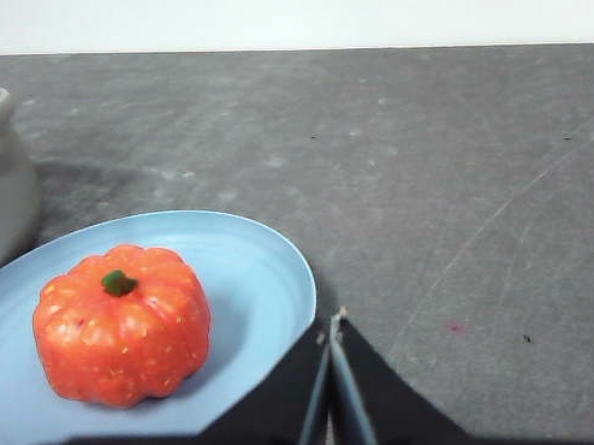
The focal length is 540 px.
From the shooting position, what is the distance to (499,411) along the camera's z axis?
0.242m

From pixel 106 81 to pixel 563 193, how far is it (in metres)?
0.569

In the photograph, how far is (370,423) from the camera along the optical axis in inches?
3.18

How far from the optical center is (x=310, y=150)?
1.600 feet

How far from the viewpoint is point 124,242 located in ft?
1.200

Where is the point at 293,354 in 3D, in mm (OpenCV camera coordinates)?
(-1, 26, 106)

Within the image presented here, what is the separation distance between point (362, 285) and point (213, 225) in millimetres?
109

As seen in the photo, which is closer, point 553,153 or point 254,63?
point 553,153

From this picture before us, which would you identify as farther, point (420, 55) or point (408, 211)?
point (420, 55)

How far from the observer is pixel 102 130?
57.4 centimetres

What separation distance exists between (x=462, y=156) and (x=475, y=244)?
124 mm

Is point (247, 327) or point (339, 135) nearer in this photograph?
point (247, 327)

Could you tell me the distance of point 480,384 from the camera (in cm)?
25.6

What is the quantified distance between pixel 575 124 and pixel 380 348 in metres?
0.320

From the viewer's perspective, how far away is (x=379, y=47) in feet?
2.403

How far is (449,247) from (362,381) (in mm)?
268

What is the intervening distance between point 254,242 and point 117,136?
10.90 inches

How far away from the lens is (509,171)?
0.418 meters

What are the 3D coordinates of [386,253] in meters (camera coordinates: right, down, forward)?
(0.058, 0.020, 0.350)

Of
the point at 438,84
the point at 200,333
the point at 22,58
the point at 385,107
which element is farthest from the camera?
the point at 22,58

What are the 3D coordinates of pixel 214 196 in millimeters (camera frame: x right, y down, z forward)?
(-65, -21, 436)

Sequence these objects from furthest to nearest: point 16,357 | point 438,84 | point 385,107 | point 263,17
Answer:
point 263,17
point 438,84
point 385,107
point 16,357

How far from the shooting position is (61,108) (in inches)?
25.17
